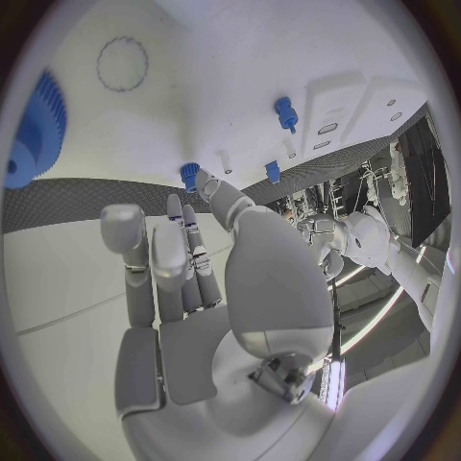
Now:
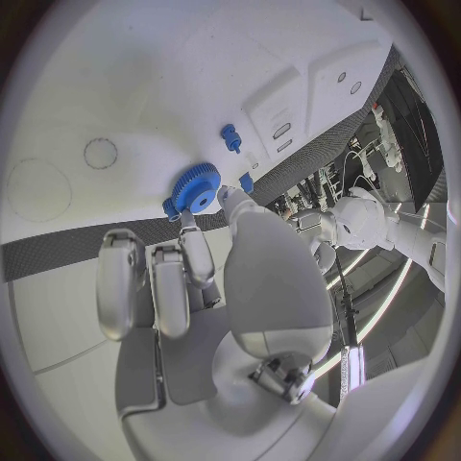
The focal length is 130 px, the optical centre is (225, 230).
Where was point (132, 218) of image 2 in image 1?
[139, 179]
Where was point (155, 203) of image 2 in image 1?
[172, 166]
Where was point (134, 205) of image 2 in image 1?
[147, 161]
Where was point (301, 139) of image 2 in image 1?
[335, 144]
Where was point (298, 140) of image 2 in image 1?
[333, 144]
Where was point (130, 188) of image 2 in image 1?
[147, 135]
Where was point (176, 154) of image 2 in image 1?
[220, 107]
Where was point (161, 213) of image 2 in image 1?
[178, 181]
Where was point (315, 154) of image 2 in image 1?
[336, 163]
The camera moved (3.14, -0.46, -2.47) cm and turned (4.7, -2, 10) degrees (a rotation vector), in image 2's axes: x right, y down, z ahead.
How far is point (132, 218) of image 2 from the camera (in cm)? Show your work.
Match in image 1: (139, 179)
Lens distortion: too large to triangulate
Estimated depth ≈ 13.9 cm
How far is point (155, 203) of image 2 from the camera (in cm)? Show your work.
Match in image 1: (172, 166)
Lens distortion: too large to triangulate
Estimated depth ≈ 14.3 cm
